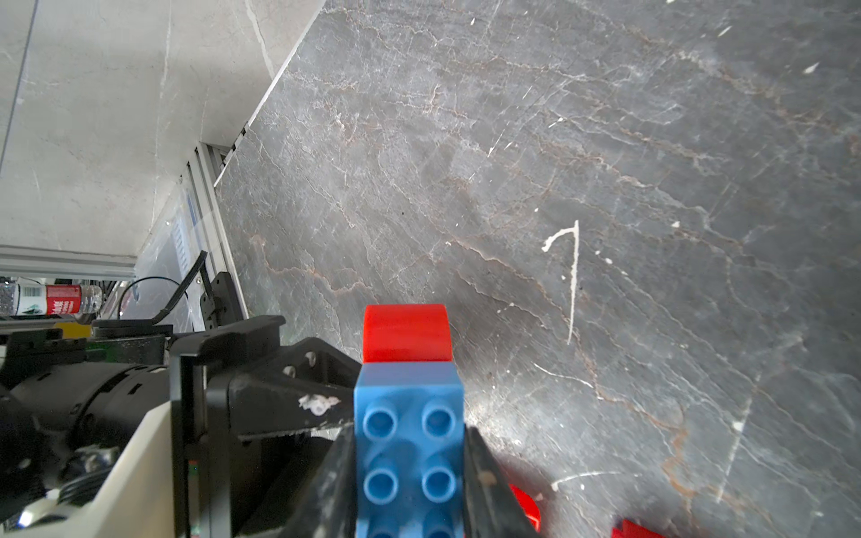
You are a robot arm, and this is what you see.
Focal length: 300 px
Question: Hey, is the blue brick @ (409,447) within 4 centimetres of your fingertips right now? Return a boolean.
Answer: True

